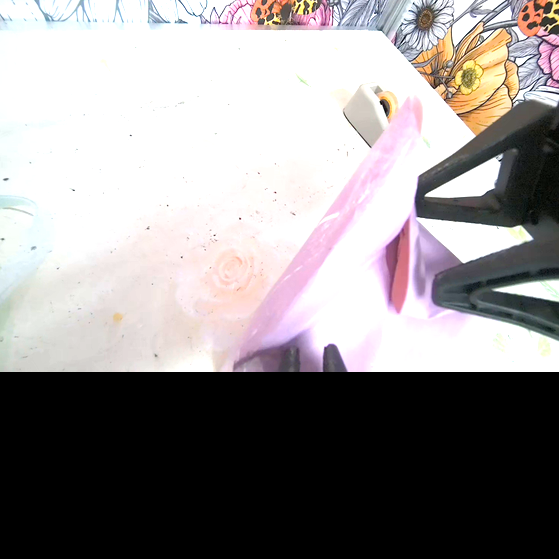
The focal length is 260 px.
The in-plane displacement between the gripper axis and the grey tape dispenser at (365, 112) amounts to 3.3 inches to the right and 1.8 inches up.
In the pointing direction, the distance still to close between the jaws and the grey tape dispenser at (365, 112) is 13.5 inches.
